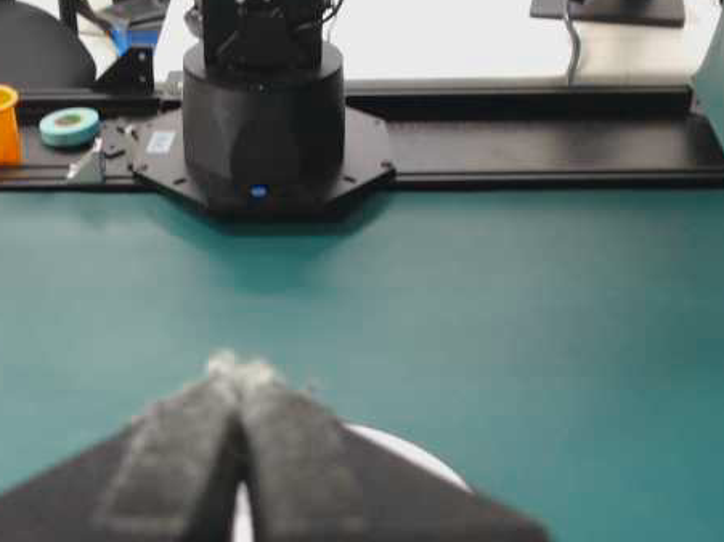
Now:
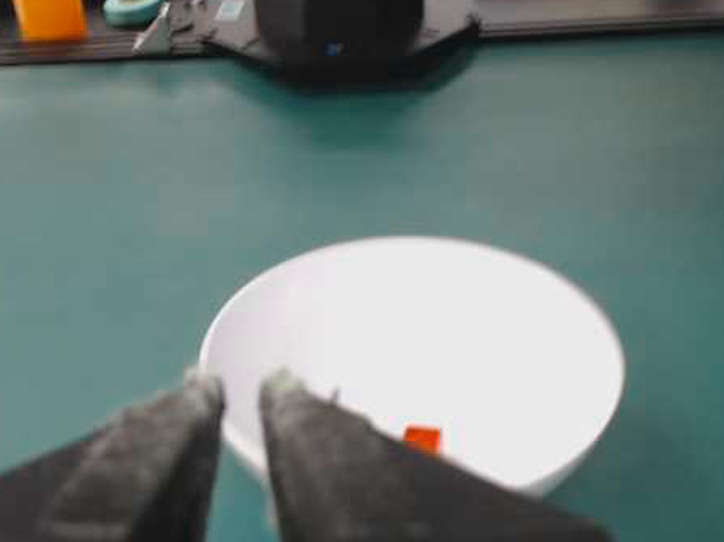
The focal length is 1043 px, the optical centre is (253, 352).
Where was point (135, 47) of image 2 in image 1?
[69, 177]
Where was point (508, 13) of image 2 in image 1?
[419, 158]
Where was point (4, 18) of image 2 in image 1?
out of view
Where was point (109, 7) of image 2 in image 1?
[45, 128]
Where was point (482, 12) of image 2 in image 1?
[396, 159]
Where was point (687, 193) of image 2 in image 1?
[577, 355]
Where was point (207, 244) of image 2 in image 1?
[132, 392]
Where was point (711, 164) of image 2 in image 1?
[599, 326]
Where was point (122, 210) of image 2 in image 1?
[51, 352]
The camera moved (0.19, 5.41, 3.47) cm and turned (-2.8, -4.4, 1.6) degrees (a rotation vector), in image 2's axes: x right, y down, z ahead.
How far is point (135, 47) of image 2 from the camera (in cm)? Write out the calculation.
In image 1: (69, 177)
Lens distortion: small
Without the rotation = (69, 177) rotated by (2.8, 4.4, -1.6) degrees = (144, 130)
Shift in y = 130 - 47 = 83 px
Pixels from centre = 130 - 352 = -222 px
Depth = (focal length * move down - pixels from centre * move ahead) / shift = (1043 * 5.41 - (-222) * 3.47) / 83 = (5642.63 - (-770.34)) / 83 = 6412.97 / 83 = 77.3 cm
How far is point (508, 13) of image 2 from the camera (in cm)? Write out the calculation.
In image 1: (419, 158)
Lens distortion: small
Without the rotation = (419, 158) rotated by (2.8, 4.4, -1.6) degrees = (498, 95)
Shift in y = 95 - 13 = 82 px
Pixels from centre = 95 - 352 = -257 px
Depth = (focal length * move down - pixels from centre * move ahead) / shift = (1043 * 5.41 - (-257) * 3.47) / 82 = (5642.63 - (-891.79)) / 82 = 6534.42 / 82 = 79.7 cm
